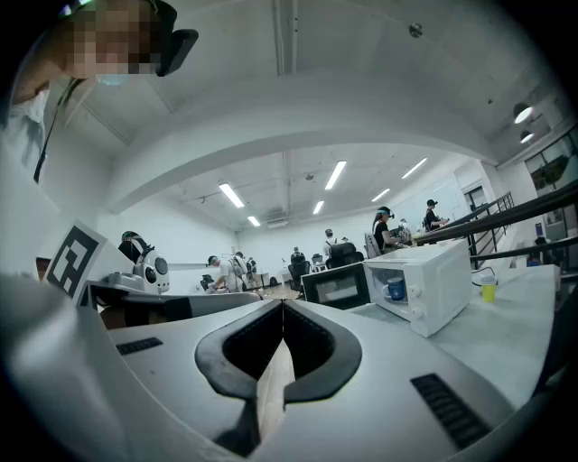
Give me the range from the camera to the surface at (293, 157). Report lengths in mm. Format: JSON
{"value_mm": 3092}
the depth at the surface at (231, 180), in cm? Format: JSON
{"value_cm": 330.9}
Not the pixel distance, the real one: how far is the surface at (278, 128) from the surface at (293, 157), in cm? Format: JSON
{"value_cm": 222.4}
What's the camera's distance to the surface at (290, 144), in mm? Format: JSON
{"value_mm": 1187}
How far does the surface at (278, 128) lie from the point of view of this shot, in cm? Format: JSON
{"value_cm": 106.2}
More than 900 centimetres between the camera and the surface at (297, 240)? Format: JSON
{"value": false}
